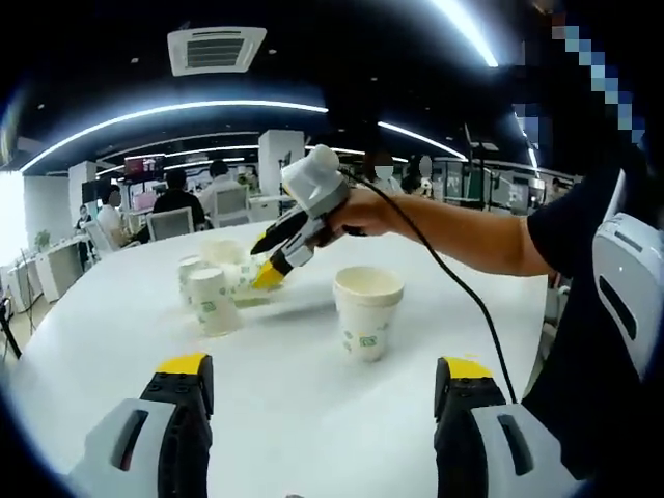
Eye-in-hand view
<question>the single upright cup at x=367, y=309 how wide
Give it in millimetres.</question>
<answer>57</answer>
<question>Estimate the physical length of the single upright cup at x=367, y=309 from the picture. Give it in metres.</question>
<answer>0.096</answer>
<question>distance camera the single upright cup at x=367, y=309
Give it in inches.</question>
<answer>7.6</answer>
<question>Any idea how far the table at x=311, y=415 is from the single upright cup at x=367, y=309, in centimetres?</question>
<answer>11.1</answer>
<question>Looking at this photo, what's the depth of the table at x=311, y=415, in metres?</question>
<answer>0.160</answer>
